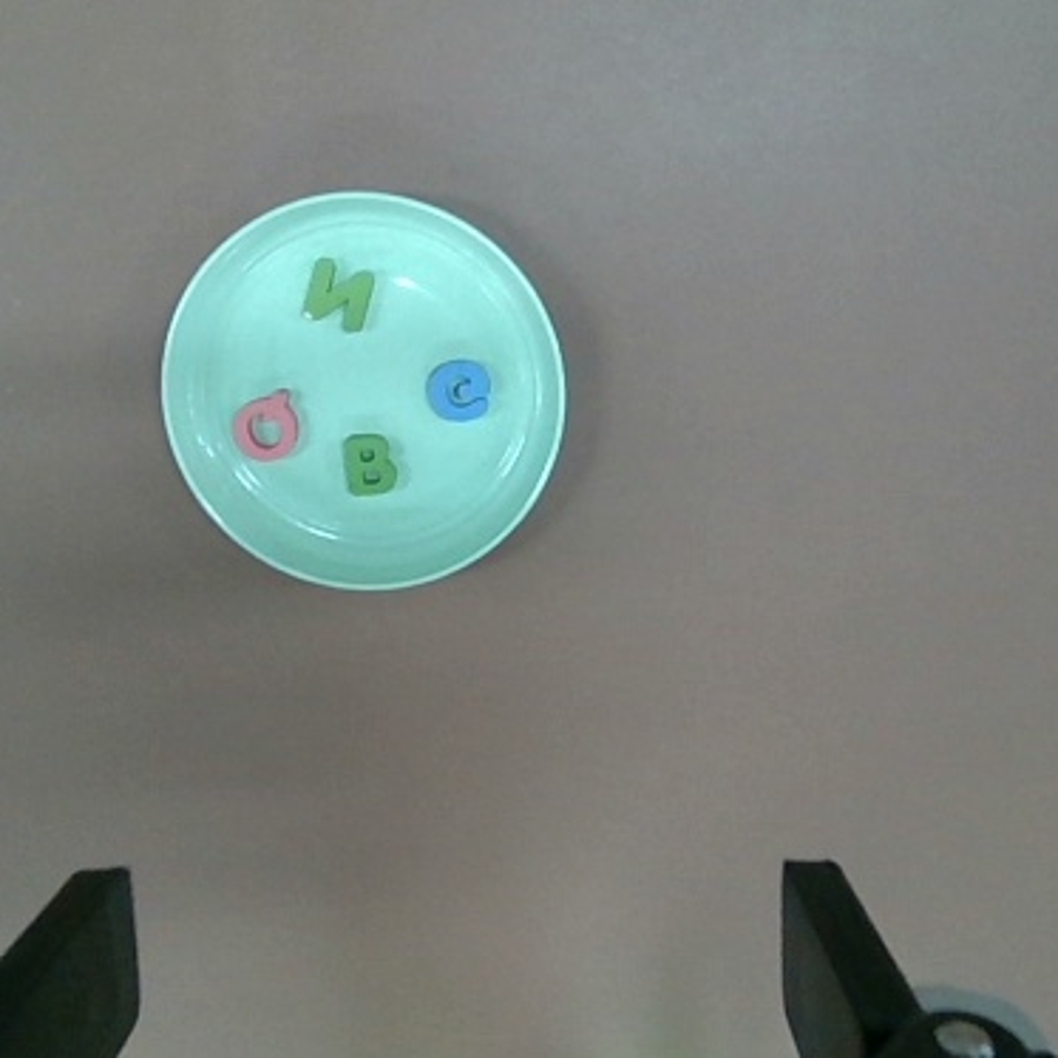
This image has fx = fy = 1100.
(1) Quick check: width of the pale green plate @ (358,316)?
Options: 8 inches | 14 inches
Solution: 8 inches
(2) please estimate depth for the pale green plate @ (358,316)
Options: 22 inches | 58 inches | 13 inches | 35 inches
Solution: 22 inches
